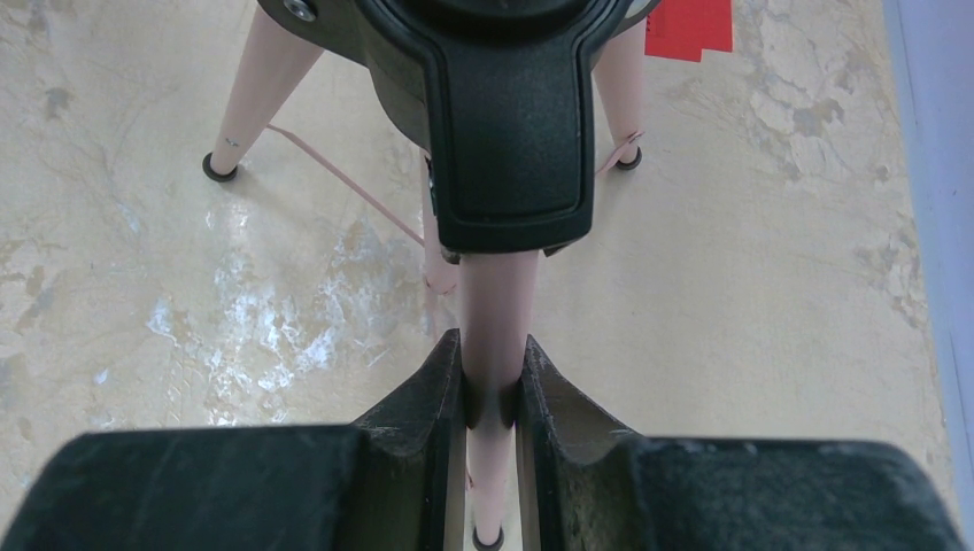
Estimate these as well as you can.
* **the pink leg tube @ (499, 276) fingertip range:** 7 centimeters
